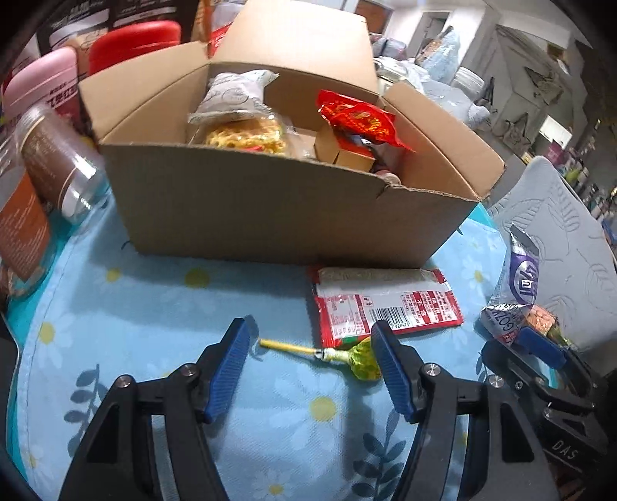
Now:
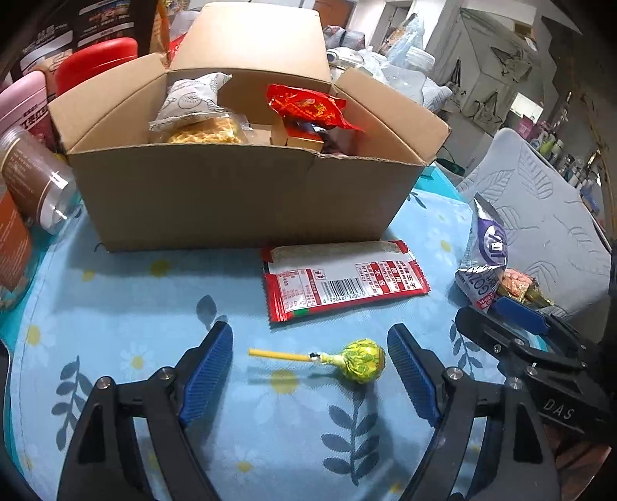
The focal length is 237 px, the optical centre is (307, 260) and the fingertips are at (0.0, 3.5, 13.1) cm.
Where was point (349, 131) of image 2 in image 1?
[398, 149]
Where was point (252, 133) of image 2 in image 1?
[297, 138]
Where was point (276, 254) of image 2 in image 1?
[324, 276]
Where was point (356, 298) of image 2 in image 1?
[401, 328]
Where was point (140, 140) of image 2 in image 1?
[177, 132]
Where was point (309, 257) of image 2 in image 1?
[358, 281]
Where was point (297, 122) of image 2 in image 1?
[346, 133]
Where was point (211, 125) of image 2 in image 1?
[256, 125]
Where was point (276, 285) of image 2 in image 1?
[324, 310]
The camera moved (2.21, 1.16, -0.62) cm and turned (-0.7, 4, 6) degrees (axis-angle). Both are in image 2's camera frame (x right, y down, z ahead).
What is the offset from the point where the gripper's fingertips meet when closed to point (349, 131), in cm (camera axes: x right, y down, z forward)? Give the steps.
In image 1: (398, 149)
Lens distortion: too large to triangulate
Depth by eye ≈ 24.0 cm
Right of the camera ≈ 4.9 cm
Down from the camera ≈ -14.8 cm
Offset = (right, down, depth) − fingertips = (4.9, -14.8, 24.0) − (0.0, 3.5, 13.1) = (4.9, -18.3, 10.9) cm
Is that point where the fingertips would close? no
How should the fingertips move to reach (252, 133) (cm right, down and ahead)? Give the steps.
In image 1: (297, 138)
Lens distortion: too large to triangulate
Depth by eye ≈ 24.6 cm
Right of the camera ≈ -6.5 cm
Down from the camera ≈ -15.1 cm
Offset = (right, down, depth) − fingertips = (-6.5, -15.1, 24.6) − (0.0, 3.5, 13.1) = (-6.5, -18.6, 11.5) cm
Is that point where the fingertips would close? no
